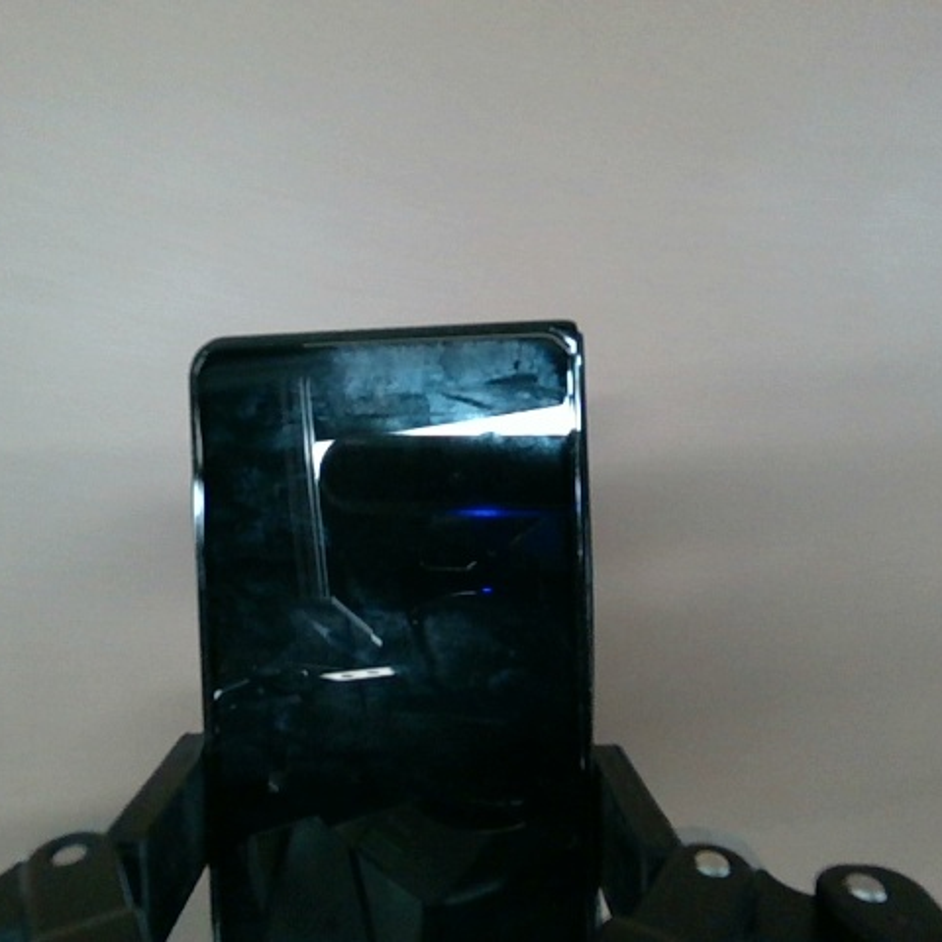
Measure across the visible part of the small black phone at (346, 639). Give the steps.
Actual size ≈ 6.9 cm
Opposite edges: (203, 644), (589, 631)
Size in pixels = sqrt((589 - 203)^2 + (644 - 631)^2) = 386 px
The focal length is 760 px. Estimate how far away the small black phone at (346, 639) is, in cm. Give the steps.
Distance = focal length * actual size / size in pixels = 760 * 6.9 / 386 = 13.6 cm
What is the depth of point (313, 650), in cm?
13.5
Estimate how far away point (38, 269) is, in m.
0.220
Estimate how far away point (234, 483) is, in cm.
13.3
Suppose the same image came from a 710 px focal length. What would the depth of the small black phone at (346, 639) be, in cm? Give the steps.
Distance = focal length * actual size / size in pixels = 710 * 6.9 / 386 = 12.7 cm
